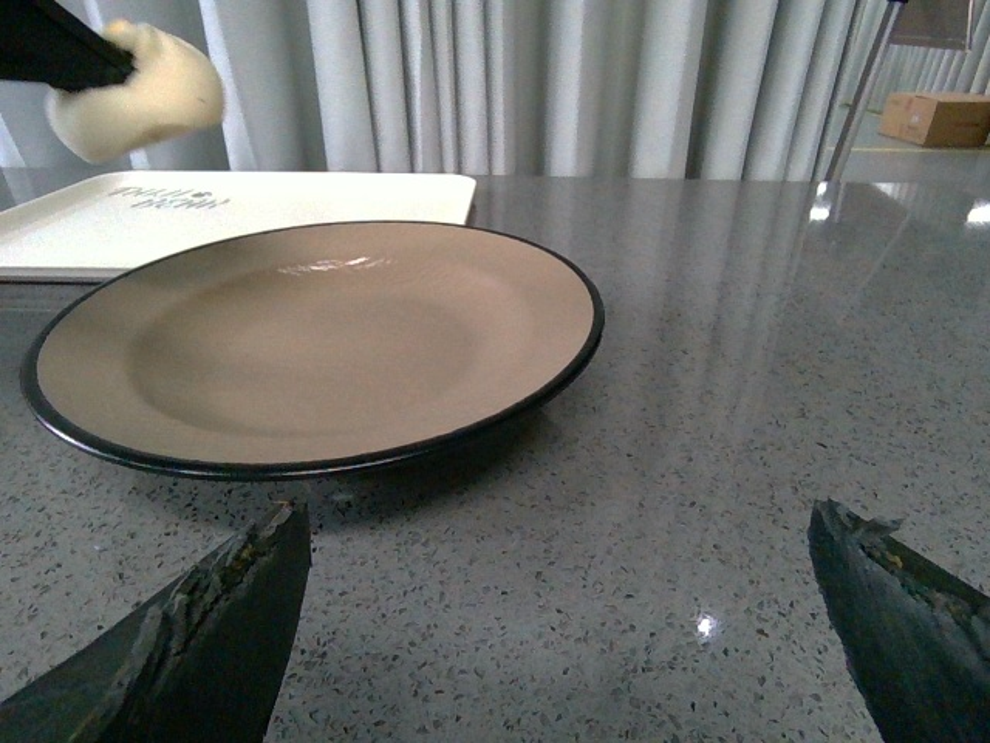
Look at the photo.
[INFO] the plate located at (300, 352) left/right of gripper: Left
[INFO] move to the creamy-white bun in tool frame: Left 14.1 centimetres; up 4.5 centimetres; forward 19.6 centimetres
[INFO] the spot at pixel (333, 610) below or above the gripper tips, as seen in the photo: Below
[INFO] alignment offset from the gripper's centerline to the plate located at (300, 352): Left 10.1 centimetres; down 6.5 centimetres
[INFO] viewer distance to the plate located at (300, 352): 29.1 centimetres
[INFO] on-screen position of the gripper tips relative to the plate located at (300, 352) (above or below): Below
